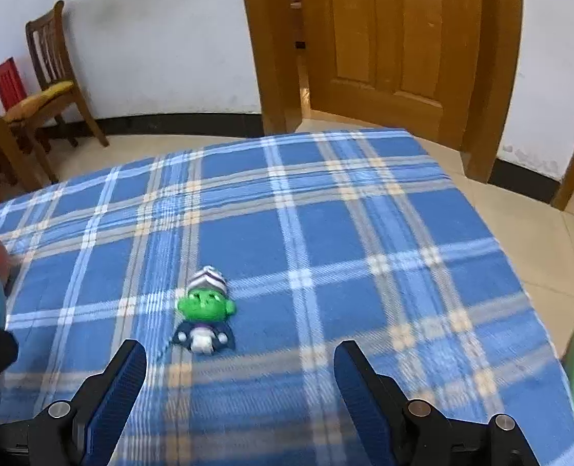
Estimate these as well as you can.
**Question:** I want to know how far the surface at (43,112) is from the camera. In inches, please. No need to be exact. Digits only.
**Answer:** 43

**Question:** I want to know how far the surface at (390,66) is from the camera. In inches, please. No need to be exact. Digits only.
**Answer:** 48

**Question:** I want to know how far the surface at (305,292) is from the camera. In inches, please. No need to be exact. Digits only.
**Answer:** 7

